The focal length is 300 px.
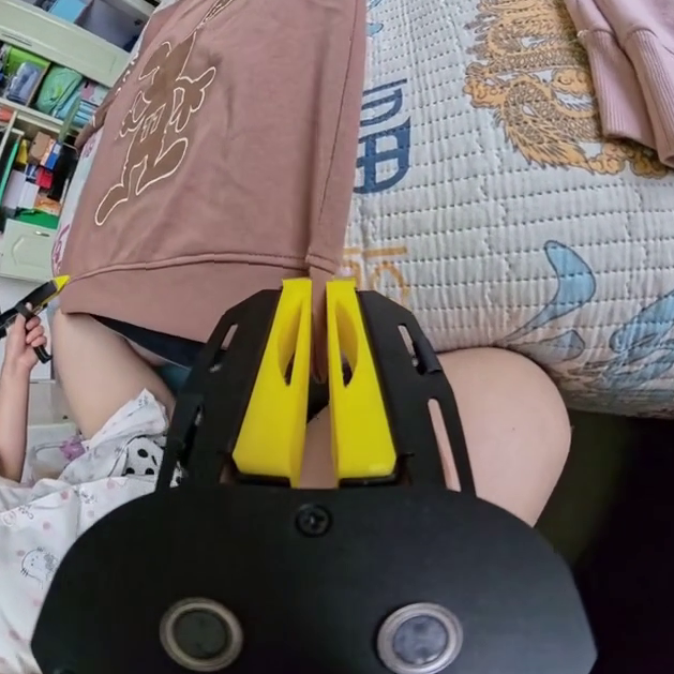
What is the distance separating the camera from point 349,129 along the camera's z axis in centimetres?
22.3

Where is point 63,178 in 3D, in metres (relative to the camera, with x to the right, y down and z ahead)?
(-3.133, -1.687, 2.250)

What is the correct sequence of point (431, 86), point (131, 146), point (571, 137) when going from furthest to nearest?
point (131, 146) > point (431, 86) > point (571, 137)

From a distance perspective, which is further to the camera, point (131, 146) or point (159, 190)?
point (131, 146)

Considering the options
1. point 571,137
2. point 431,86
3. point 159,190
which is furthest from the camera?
point 159,190

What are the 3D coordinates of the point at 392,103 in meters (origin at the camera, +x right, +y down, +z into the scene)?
(0.054, -0.206, 0.218)

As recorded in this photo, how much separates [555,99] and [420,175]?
132mm

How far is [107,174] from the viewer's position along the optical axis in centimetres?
52.2

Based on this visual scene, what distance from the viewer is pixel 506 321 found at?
0.693ft

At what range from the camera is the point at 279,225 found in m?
0.258

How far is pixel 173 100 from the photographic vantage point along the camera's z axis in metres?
0.372

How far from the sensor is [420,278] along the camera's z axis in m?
0.229

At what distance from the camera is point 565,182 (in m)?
0.158

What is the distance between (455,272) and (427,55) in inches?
8.35

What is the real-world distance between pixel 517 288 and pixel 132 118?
81.7 centimetres

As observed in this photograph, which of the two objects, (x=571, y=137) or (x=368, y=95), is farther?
(x=368, y=95)

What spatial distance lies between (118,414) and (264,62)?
74.8cm

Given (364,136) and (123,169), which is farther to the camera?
(123,169)

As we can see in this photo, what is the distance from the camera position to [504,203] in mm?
182

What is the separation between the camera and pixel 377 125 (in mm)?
226

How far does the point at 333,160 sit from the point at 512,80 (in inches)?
6.64

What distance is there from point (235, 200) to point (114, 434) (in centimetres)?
62.3

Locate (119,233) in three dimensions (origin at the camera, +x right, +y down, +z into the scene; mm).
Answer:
(-389, -174, 433)
